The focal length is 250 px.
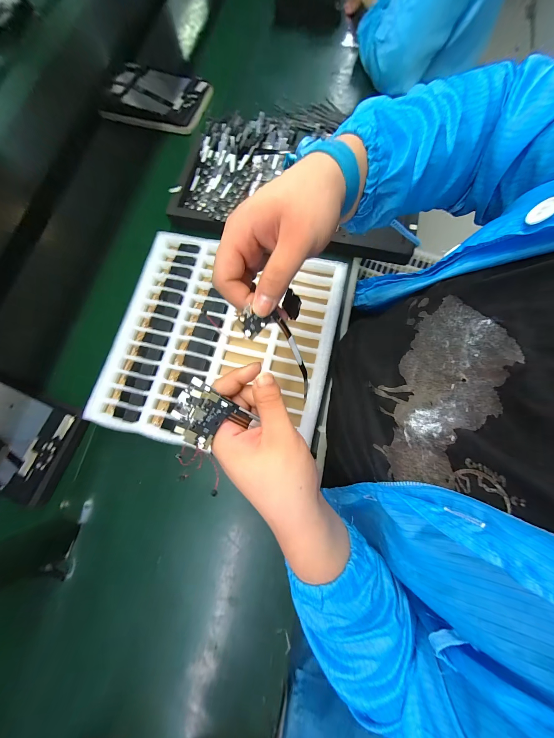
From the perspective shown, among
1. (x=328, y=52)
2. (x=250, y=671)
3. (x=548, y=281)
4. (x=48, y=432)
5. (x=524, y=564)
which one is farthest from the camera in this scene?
(x=328, y=52)

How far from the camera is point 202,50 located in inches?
27.39

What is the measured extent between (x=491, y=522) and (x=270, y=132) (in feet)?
2.379

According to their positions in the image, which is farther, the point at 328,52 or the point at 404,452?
the point at 328,52

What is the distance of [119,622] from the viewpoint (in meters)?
0.358

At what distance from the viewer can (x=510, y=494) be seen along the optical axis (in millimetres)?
157

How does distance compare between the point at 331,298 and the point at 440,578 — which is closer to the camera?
the point at 440,578

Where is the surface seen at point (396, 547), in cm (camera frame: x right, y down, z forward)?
(11.0, 16.4, 23.0)

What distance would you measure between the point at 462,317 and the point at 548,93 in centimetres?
20.0

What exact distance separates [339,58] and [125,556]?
1231 millimetres

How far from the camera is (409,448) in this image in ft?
0.762

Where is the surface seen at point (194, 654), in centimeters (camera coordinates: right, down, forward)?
(-11.5, 40.0, 35.2)

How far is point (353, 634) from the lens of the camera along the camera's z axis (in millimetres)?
201

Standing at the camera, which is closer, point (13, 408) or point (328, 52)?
point (13, 408)

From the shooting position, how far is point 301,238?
0.579 ft

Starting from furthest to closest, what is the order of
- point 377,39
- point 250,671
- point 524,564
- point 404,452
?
point 377,39 → point 250,671 → point 404,452 → point 524,564

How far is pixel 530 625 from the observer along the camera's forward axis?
0.137 metres

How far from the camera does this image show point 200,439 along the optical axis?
185 mm

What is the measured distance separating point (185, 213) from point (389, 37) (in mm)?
610

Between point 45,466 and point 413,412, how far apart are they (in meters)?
0.543

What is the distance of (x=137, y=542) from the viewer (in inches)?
15.13

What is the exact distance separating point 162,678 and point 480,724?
0.389m

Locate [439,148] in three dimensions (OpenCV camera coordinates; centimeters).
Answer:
(14.8, -20.1, 22.9)
